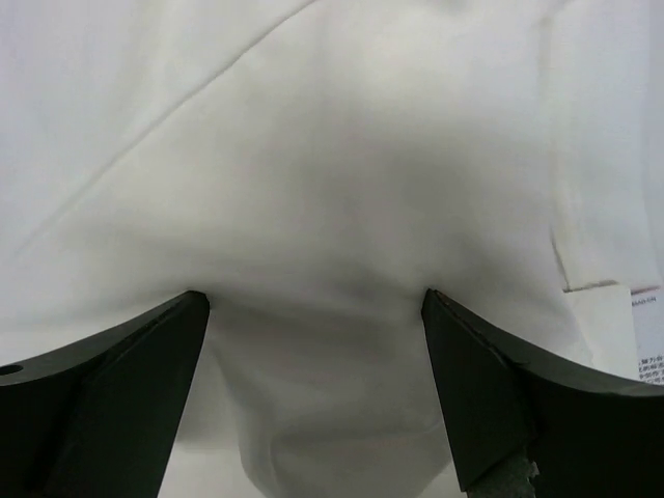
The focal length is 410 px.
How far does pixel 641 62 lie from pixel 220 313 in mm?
163

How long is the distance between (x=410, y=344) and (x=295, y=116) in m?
0.093

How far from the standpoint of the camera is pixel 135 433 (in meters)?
0.096

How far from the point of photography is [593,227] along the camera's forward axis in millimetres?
138

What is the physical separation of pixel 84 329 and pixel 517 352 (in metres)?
0.160

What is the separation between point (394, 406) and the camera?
0.162 metres

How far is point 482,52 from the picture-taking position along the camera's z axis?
0.410 ft

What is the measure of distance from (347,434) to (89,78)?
0.163 metres

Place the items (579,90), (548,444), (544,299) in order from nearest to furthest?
(548,444) < (579,90) < (544,299)

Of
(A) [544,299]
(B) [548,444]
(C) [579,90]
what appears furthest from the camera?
(A) [544,299]

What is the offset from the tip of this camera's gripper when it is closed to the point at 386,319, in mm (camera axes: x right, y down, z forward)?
(27, 7, 4)

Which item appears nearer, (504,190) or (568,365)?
(568,365)

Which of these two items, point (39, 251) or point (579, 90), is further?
point (39, 251)

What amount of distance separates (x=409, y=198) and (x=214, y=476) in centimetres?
14.6

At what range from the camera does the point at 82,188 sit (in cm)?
14.6

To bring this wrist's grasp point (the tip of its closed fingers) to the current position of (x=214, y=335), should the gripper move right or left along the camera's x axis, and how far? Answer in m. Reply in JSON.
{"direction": "left", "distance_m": 0.039}

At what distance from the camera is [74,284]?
0.158m

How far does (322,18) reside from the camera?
4.92 inches

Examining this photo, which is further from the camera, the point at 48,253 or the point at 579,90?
the point at 48,253

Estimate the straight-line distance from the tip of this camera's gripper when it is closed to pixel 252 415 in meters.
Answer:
0.058

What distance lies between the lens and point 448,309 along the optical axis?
12.4cm

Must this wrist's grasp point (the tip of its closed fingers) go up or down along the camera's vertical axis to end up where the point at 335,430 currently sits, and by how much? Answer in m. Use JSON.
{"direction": "down", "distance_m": 0.056}

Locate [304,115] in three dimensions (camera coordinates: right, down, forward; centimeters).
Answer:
(-0.9, -4.6, 13.4)

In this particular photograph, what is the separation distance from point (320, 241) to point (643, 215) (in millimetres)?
110

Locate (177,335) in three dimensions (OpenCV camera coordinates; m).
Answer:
(-0.046, 0.024, 0.121)

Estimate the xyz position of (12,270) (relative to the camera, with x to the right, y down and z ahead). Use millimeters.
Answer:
(-125, 6, 158)

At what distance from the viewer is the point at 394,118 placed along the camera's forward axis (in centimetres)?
13.2
